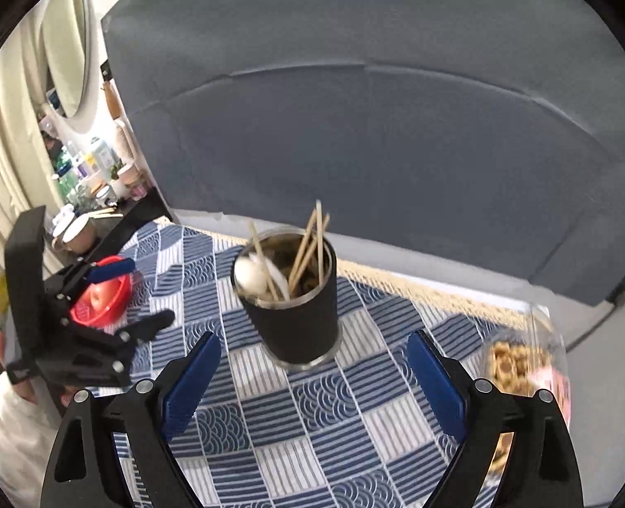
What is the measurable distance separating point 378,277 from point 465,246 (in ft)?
0.538

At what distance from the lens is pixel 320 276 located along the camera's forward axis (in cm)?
24.2

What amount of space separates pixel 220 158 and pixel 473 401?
1.675 feet

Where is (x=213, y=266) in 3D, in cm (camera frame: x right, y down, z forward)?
(-19.3, 2.3, 47.0)

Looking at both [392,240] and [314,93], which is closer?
[314,93]

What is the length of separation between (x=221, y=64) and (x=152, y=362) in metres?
0.496

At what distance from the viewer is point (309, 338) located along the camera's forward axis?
0.884 feet

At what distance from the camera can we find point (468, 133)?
0.814ft

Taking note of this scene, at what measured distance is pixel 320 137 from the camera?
34.5 cm

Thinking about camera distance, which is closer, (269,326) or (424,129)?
(269,326)

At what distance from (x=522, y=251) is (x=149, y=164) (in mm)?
854

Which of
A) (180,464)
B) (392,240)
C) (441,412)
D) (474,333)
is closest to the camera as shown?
(441,412)

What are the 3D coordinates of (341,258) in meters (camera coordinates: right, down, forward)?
(0.053, 0.008, 0.458)

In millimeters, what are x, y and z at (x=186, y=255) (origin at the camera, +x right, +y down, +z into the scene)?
(-271, 1, 498)

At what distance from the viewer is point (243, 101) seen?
337mm

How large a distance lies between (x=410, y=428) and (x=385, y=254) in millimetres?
297

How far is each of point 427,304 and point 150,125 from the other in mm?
672

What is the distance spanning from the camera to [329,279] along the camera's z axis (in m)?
0.227

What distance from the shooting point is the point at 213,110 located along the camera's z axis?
36.6cm

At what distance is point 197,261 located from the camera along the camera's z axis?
0.484 m

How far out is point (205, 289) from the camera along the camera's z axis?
435 millimetres

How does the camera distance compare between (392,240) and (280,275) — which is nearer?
(280,275)

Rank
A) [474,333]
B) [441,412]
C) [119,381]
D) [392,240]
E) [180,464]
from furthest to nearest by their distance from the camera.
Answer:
[392,240]
[474,333]
[180,464]
[119,381]
[441,412]
